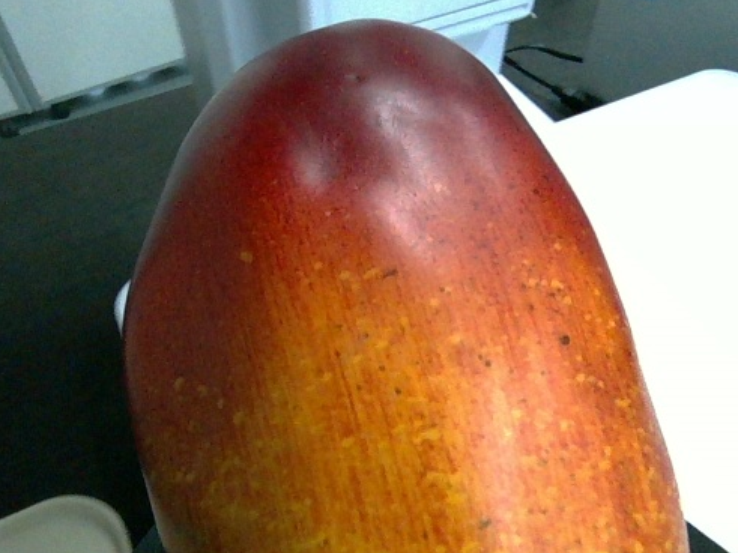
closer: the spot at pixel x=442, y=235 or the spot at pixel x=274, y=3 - The spot at pixel x=442, y=235
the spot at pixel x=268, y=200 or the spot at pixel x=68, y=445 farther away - The spot at pixel x=68, y=445
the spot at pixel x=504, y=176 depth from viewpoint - 68 mm
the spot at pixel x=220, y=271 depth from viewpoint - 63 mm
